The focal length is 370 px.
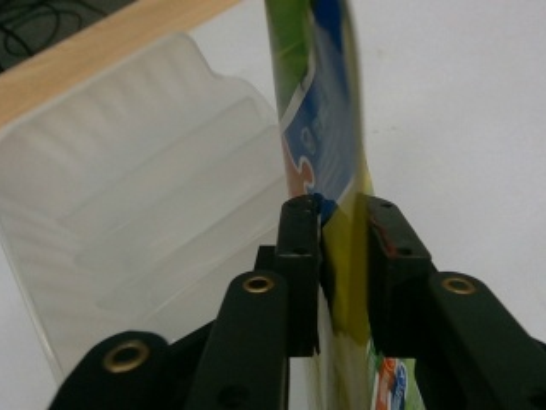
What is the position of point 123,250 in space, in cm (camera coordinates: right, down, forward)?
(-9.8, 3.0, 25.1)

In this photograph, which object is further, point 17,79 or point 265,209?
point 17,79

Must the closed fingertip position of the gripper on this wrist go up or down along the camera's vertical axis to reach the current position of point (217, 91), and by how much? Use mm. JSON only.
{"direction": "up", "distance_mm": 80}

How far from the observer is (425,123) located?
0.259m

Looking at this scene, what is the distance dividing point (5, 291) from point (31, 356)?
0.051 meters

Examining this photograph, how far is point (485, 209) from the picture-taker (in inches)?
9.05

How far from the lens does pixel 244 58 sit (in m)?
0.305

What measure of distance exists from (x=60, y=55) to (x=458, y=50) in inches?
14.06

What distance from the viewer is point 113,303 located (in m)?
0.210

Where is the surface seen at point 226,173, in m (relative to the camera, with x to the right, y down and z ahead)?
(-0.032, -0.022, 0.265)

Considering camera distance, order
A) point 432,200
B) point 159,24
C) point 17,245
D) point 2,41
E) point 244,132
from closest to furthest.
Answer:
1. point 17,245
2. point 432,200
3. point 244,132
4. point 159,24
5. point 2,41

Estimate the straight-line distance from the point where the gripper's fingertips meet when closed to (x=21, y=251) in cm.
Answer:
14.2

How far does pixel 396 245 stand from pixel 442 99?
0.228 meters

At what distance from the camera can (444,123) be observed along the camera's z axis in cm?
25.6

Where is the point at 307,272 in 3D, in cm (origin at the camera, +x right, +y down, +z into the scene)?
(0.7, 1.4, 7.6)

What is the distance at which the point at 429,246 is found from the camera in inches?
8.94

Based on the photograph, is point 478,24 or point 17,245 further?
point 478,24

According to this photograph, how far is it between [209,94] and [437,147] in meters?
0.159

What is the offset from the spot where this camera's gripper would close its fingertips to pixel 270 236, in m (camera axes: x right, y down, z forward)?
(-0.019, 0.013, 0.131)

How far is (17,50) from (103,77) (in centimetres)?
145.5

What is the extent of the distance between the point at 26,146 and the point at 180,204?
9.1cm

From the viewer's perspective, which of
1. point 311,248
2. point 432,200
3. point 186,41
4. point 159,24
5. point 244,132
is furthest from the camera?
point 159,24

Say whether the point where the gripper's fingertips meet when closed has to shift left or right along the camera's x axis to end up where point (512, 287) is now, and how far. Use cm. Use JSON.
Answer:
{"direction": "right", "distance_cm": 12.5}

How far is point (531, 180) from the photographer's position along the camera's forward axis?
0.760 ft

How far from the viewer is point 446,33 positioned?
285mm

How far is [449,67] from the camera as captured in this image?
0.896 ft
